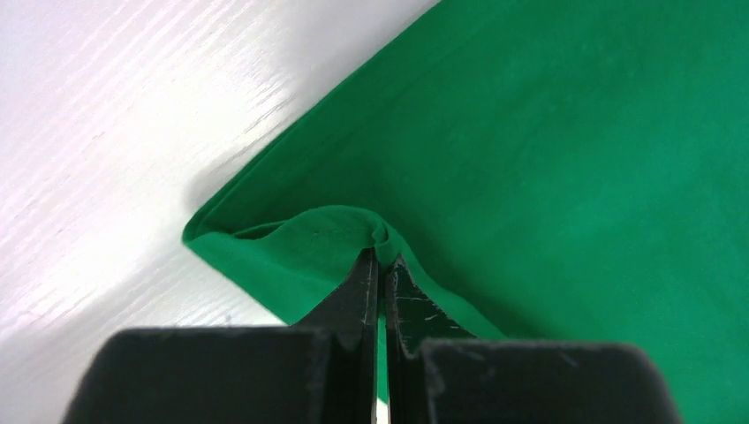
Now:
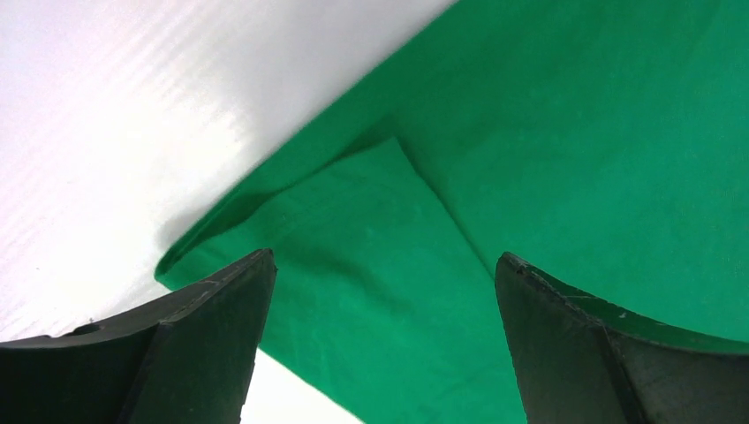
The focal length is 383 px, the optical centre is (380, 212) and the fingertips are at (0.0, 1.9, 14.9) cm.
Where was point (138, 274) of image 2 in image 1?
[161, 240]
